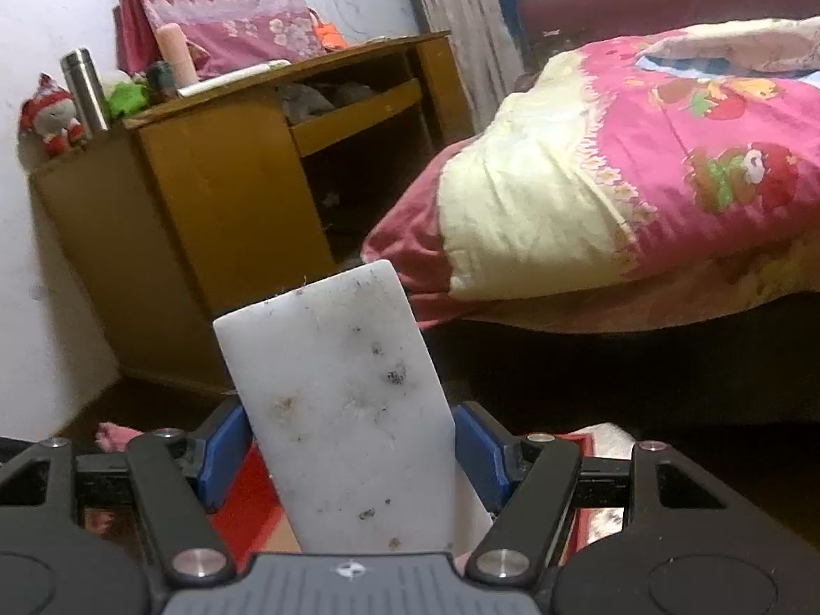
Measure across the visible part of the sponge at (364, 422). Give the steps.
Actual span ≈ 4.8 cm
Edges: (264, 462), (443, 391)
Span in pixels = sqrt((443 - 264)^2 + (462 - 391)^2) = 193 px
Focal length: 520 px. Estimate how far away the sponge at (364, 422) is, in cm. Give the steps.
Depth = focal length * actual span / span in pixels = 520 * 4.8 / 193 = 12.9 cm
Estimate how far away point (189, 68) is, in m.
1.006
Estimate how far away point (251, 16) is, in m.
1.392
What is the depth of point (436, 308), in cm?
53.6
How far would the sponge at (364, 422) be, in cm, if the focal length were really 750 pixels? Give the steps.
Depth = focal length * actual span / span in pixels = 750 * 4.8 / 193 = 18.7 cm
